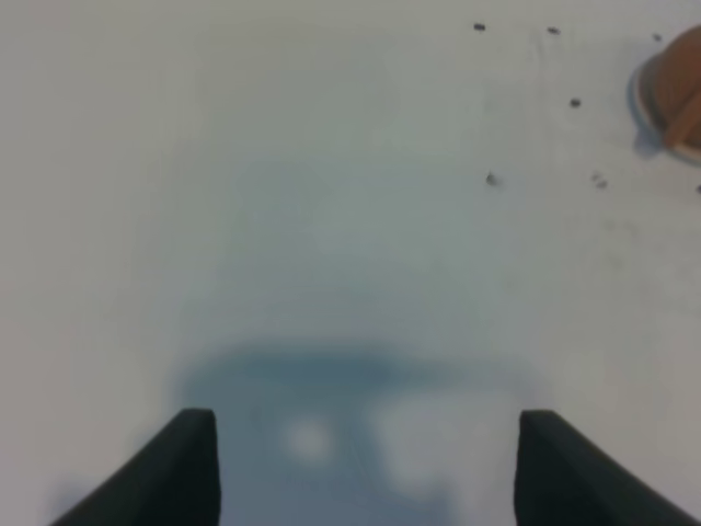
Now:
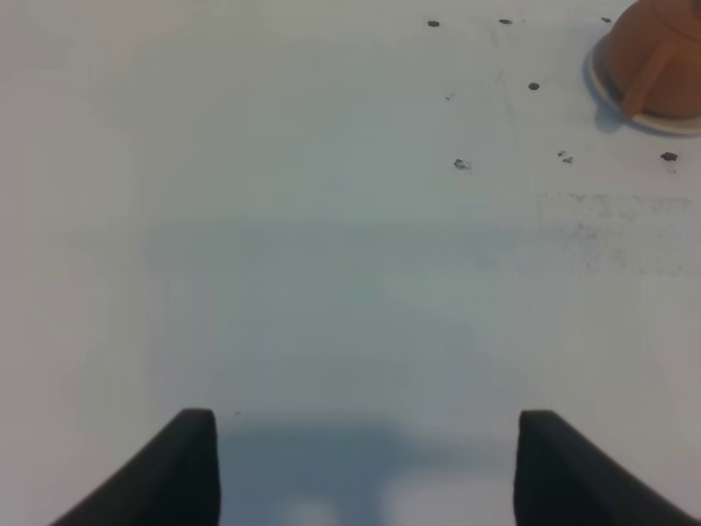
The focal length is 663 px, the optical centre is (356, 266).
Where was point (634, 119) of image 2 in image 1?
[676, 149]
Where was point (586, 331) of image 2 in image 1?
[600, 364]
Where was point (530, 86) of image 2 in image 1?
[572, 102]
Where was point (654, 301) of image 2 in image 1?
[671, 340]
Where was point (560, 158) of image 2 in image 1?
[593, 182]
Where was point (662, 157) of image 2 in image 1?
[696, 189]
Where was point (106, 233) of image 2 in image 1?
[137, 221]
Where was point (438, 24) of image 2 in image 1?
[484, 28]
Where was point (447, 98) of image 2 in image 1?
[486, 108]
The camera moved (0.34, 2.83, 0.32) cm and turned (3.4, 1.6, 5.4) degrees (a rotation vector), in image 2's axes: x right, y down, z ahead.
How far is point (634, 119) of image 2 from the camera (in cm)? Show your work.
Match in image 1: (676, 149)
Lens distortion: small
Corrected for the turn = (676, 149) rotated by (-3.4, -1.6, -5.4) degrees = (640, 162)
Parallax in y = 162 - 119 = 43 px
Pixels from centre = 162 - 266 = -104 px
Depth = (focal length × move down - pixels from centre × move ahead) / parallax = (663 × 2.83 - (-104) × 0.32) / 43 = (1876.29 - (-33.28)) / 43 = 1909.57 / 43 = 44.4 cm
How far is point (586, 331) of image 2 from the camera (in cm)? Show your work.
Match in image 1: (600, 364)
Lens distortion: small
Corrected for the turn = (600, 364) rotated by (-3.4, -1.6, -5.4) degrees = (591, 381)
Parallax in y = 381 - 331 = 50 px
Pixels from centre = 381 - 266 = 115 px
Depth = (focal length × move down - pixels from centre × move ahead) / parallax = (663 × 2.83 - 115 × 0.32) / 50 = (1876.29 - 36.8) / 50 = 1839.49 / 50 = 36.8 cm
